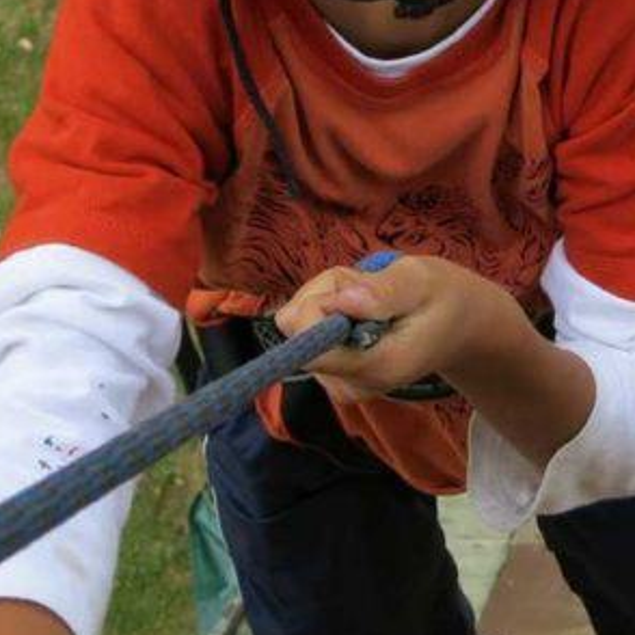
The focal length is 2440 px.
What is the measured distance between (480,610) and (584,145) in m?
2.35

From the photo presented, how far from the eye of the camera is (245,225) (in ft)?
8.79

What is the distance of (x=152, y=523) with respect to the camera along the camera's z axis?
24.4 ft

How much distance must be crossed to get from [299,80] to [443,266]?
51cm

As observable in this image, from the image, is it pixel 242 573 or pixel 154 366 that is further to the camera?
pixel 242 573

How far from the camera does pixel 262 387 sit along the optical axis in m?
1.77

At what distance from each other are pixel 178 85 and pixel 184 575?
501 centimetres

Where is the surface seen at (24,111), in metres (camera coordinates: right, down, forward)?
(-0.96, -0.67, 7.93)

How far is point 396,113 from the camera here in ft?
8.53

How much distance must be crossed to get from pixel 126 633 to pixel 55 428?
537cm

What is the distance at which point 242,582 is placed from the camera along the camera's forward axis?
3150mm

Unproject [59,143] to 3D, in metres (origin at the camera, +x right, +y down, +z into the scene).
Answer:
(-0.25, -0.17, 2.40)

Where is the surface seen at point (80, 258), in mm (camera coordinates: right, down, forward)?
(-224, -56, 2301)

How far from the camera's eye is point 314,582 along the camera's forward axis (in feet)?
9.93

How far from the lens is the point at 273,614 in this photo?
3113 mm

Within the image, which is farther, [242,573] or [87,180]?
[242,573]

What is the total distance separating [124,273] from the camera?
7.59ft

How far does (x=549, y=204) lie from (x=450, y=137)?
166 mm

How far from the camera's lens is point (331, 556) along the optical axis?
9.90ft

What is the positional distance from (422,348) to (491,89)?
0.55 m
